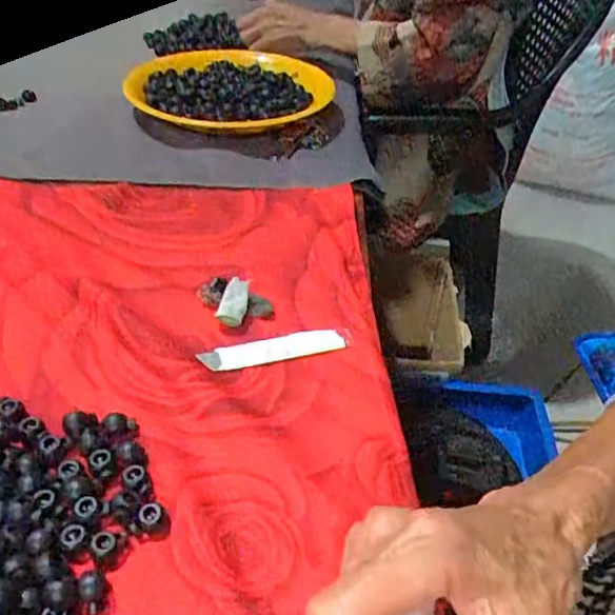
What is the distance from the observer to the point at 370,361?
422 millimetres

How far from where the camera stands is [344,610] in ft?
0.623

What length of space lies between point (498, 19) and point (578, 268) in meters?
1.115

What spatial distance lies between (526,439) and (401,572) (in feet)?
1.926

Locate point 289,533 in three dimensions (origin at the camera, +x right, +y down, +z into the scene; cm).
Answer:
(-1.0, 12.0, 32.2)

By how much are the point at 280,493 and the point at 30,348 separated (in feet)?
0.682

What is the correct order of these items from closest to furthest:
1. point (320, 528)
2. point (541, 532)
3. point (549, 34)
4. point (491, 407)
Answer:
point (541, 532)
point (320, 528)
point (491, 407)
point (549, 34)

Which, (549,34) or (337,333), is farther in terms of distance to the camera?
(549,34)

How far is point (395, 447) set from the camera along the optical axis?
0.369 metres

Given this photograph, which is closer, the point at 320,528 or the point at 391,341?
the point at 320,528

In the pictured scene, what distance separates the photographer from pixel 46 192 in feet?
1.832

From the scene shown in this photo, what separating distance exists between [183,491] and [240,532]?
1.59 inches

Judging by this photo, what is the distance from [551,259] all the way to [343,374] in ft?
4.450

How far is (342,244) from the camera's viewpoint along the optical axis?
20.45 inches

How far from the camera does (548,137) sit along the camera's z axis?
4.346ft

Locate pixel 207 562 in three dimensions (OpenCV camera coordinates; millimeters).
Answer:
(-50, 129, 305)

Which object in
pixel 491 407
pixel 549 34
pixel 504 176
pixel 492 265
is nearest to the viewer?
pixel 491 407

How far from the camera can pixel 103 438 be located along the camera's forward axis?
35.0 cm

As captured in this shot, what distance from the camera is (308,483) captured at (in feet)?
1.131

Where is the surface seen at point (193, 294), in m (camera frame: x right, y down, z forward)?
(-0.086, -0.010, 0.454)

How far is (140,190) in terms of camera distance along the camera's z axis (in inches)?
22.21

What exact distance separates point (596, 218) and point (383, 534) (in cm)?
157.6

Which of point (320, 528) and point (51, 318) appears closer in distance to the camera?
point (320, 528)
